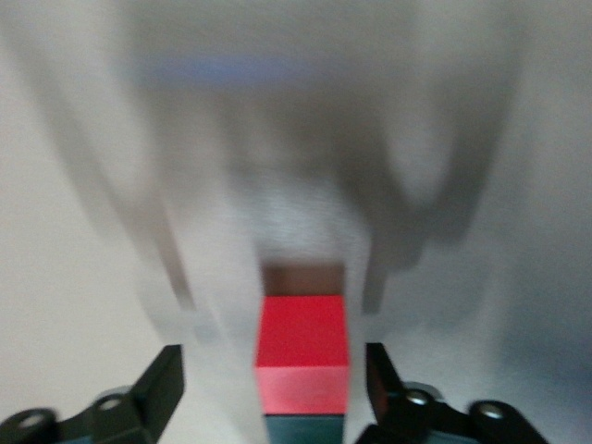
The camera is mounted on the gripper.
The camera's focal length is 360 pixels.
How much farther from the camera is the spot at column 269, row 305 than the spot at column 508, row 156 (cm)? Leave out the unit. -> 3.1
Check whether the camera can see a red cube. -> Yes
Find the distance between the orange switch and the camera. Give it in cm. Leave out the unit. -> No orange switch visible
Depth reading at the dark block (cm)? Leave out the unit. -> 15.3
